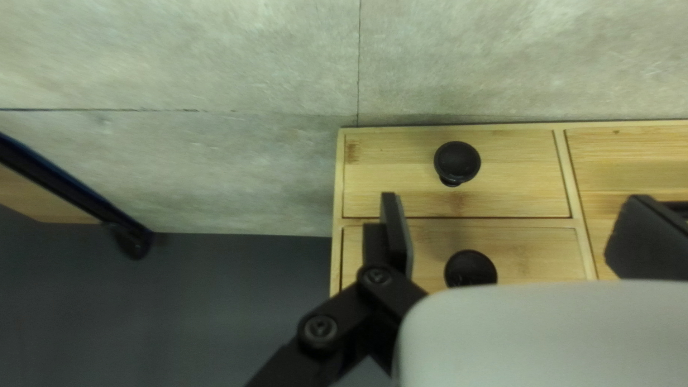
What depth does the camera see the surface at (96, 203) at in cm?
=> Somewhere near 46.0 cm.
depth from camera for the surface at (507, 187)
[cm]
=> About 27.2 cm.
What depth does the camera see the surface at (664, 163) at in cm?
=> 27.0 cm from the camera.
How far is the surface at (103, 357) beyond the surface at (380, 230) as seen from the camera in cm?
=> Close to 42.5 cm.
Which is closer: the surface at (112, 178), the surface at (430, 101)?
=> The surface at (430, 101) is in front.
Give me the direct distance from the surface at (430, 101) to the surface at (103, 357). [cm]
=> approx 58.3 cm
